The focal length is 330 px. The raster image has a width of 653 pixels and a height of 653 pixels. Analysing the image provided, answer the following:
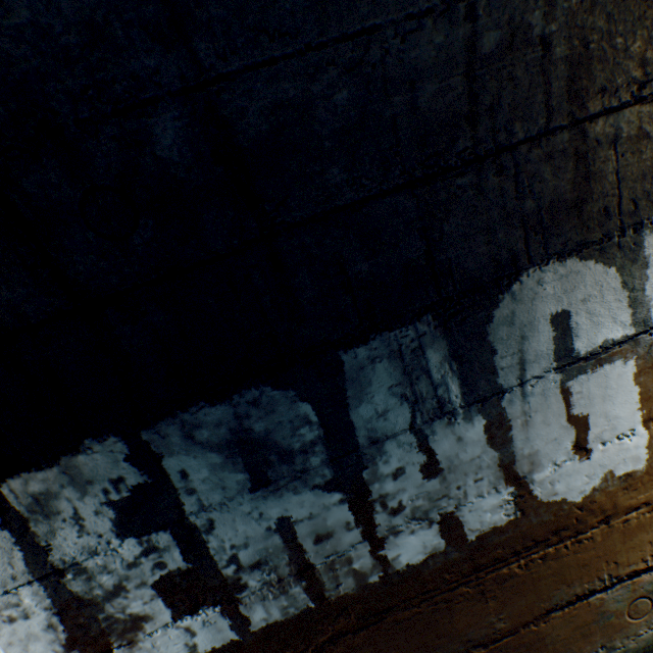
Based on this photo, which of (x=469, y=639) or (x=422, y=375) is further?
(x=469, y=639)

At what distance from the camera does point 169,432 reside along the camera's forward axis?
0.91 meters

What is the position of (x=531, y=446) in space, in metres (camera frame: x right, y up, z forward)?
(0.67, -0.39, 1.07)

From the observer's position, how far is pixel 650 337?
1044 mm

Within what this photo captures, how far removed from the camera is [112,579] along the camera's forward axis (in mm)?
978

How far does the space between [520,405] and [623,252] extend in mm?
545

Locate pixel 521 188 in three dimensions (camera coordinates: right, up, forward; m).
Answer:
(0.53, 0.37, 0.88)

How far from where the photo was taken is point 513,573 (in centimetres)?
118

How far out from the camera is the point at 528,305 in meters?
0.97

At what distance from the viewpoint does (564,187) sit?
90 cm

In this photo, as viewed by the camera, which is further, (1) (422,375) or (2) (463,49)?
(1) (422,375)

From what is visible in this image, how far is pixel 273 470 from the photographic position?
972mm

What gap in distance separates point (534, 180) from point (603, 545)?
4.37 feet

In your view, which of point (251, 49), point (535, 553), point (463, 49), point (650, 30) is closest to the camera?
point (251, 49)

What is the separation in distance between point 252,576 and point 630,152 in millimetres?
1674

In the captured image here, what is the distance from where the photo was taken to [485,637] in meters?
1.23

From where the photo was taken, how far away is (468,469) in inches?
41.8

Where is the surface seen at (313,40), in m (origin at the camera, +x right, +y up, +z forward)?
(-0.03, 0.58, 0.67)

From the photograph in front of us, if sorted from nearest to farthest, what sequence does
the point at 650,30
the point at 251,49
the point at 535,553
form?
the point at 251,49, the point at 650,30, the point at 535,553

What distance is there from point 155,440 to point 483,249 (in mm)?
1054

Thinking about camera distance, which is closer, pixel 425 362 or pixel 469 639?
pixel 425 362

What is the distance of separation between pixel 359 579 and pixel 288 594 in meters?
0.24

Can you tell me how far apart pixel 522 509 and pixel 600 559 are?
0.43m
